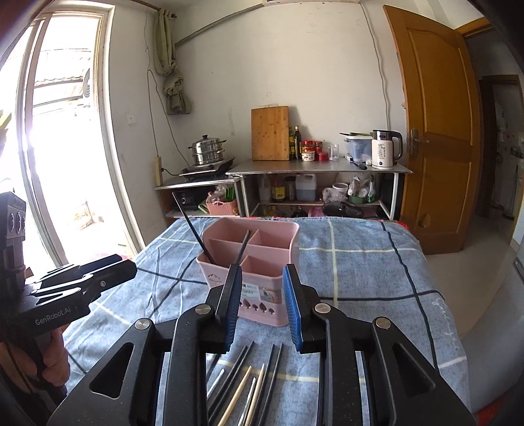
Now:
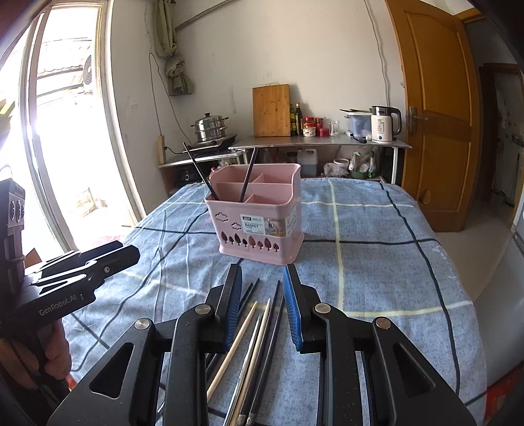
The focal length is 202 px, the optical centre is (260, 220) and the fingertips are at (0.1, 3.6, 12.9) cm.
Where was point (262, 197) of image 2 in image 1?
[258, 259]
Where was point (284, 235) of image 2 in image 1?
[279, 302]
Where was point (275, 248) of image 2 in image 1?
[270, 311]
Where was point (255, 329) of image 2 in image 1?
[250, 392]
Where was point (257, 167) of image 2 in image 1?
[253, 223]
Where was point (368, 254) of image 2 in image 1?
[366, 313]
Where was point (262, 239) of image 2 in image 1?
[257, 303]
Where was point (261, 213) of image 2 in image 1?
[256, 282]
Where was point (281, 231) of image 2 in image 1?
[277, 299]
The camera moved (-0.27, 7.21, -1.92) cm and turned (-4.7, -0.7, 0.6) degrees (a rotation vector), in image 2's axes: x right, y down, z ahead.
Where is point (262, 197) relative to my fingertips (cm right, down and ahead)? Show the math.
Same point in image 1: (258, 259)
Lens distortion: small
Corrected for the turn = (258, 259) rotated by (4.7, 0.7, -0.6) degrees = (261, 242)
Shift in y = 242 - 197 = 45 px
Pixels from centre = 242 - 220 = 22 px
Depth = (focal length * move down - pixels from centre * move ahead) / shift = (202 * 7.21 - 22 * (-1.92)) / 45 = (1456.42 - (-42.24)) / 45 = 1498.66 / 45 = 33.3 cm
Right of the camera = (x - centre x) * depth / focal length = (262 - 260) * 33.3 / 202 = 0.3 cm
Down from the camera = (y - centre y) * depth / focal length = (197 - 220) * 33.3 / 202 = -3.8 cm
From the fingertips = (right, down, depth) - fingertips = (0.3, -3.8, 33.3) - (0.1, 3.6, 12.9) = (0.2, -7.4, 20.4) cm
Between the fingers? no
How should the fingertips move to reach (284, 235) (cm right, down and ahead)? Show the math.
Same point in image 1: (279, 302)
Lens distortion: too large to triangulate
Depth ~ 29.7 cm
Right of the camera = (x - centre x) * depth / focal length = (284 - 260) * 29.7 / 202 = 3.5 cm
Down from the camera = (y - centre y) * depth / focal length = (235 - 220) * 29.7 / 202 = 2.2 cm
From the fingertips = (right, down, depth) - fingertips = (3.5, 2.2, 29.7) - (0.1, 3.6, 12.9) = (3.4, -1.4, 16.8) cm
Between the fingers? no
